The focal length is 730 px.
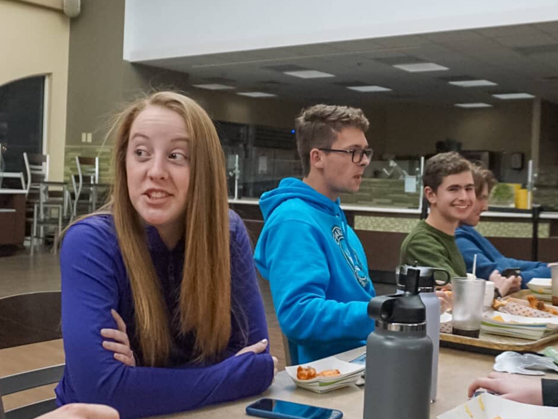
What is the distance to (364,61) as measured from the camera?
34.7 feet

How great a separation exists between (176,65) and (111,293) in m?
10.2

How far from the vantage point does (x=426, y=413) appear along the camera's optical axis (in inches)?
38.9

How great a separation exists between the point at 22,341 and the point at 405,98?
13.5m

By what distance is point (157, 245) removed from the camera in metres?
1.66

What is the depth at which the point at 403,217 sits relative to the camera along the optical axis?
8.63 m

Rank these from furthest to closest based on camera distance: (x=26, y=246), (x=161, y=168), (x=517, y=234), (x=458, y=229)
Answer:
(x=26, y=246), (x=517, y=234), (x=458, y=229), (x=161, y=168)

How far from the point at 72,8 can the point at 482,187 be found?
9251 millimetres

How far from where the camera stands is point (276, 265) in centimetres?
211

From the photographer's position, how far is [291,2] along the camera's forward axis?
956 cm

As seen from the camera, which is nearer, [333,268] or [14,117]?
[333,268]

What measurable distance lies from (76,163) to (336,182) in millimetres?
9924

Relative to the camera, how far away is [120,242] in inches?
61.4

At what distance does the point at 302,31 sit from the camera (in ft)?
31.1

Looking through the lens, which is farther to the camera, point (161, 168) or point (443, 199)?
point (443, 199)

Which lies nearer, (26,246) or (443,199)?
(443,199)

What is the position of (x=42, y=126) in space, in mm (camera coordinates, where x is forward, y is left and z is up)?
(11885, 3906, 1377)

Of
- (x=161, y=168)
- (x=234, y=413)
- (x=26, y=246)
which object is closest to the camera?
(x=234, y=413)

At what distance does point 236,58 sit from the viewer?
10.6 meters

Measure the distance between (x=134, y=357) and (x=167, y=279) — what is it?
0.20 metres

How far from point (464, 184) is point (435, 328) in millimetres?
1769

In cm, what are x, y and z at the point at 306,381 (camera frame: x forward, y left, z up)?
(143, -5, -33)

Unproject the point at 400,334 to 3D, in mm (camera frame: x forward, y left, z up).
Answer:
(976, -161, -165)
